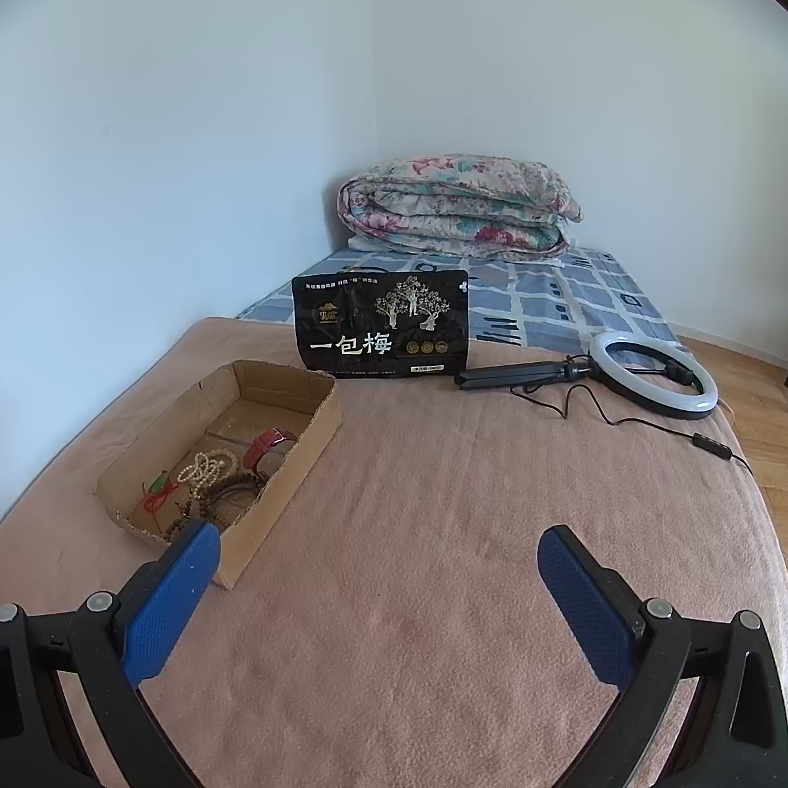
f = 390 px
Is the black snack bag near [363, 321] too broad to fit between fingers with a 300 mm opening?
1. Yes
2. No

2

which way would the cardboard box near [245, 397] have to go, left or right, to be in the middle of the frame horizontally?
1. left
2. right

2

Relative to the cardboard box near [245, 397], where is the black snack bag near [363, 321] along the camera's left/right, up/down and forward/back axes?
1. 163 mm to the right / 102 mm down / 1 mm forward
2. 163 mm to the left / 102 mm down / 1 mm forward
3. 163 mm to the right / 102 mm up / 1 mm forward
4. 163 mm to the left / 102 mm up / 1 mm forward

3

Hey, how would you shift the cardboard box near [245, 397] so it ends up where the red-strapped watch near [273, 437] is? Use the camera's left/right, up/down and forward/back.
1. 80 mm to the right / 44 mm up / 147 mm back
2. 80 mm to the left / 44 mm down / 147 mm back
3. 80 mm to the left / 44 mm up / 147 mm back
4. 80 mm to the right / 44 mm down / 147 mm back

4

